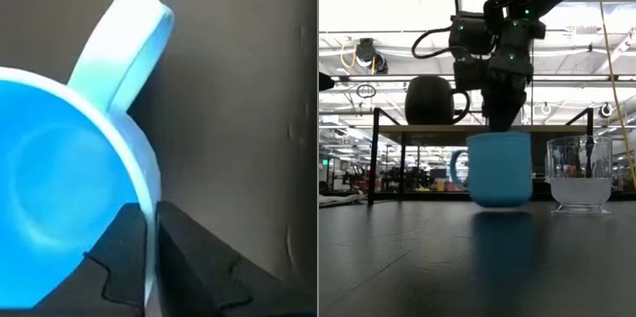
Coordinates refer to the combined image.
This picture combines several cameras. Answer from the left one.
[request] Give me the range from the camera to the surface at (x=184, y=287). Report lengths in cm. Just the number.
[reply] 7.7
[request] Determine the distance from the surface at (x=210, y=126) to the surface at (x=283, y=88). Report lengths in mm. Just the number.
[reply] 36
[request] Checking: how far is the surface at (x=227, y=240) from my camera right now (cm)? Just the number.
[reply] 20.9
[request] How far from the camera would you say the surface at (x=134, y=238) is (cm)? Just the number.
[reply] 8.2
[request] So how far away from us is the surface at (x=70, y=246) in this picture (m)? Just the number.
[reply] 0.159
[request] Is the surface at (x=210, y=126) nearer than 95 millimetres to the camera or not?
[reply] no
